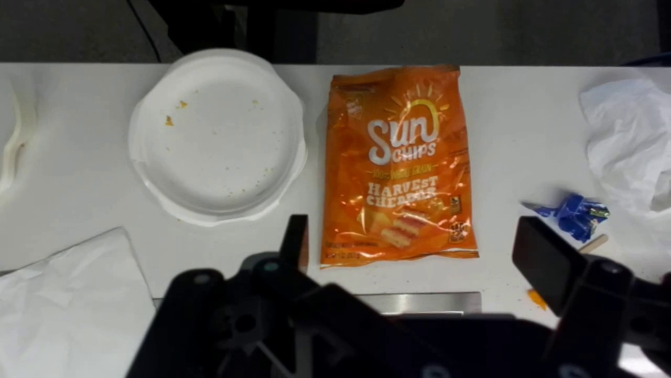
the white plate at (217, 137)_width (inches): 6
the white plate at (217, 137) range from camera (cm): 33
